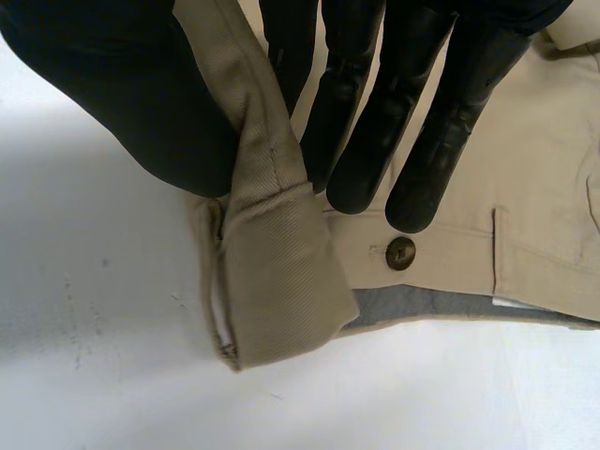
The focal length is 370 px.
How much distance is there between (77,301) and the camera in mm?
163

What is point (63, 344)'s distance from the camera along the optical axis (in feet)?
0.527

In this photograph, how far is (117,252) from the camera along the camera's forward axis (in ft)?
0.554

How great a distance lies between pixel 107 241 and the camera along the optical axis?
0.550 ft

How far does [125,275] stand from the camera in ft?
0.556
